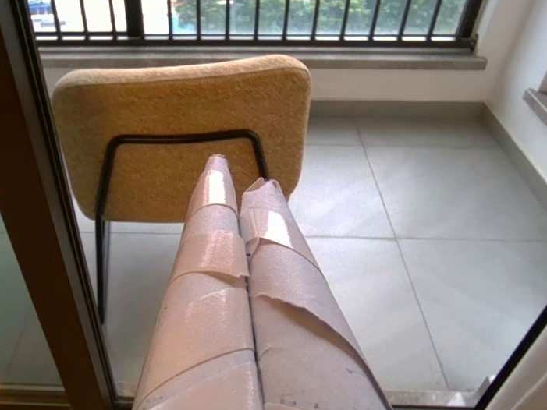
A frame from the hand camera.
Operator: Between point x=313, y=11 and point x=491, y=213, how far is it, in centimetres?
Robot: About 113.5 centimetres.
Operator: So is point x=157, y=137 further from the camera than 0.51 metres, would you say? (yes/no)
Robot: yes
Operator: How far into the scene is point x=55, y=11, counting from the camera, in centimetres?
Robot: Estimated at 221.8 centimetres.
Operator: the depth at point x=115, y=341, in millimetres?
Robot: Its depth is about 1456 millimetres.
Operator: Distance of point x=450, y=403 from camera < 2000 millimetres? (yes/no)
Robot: yes
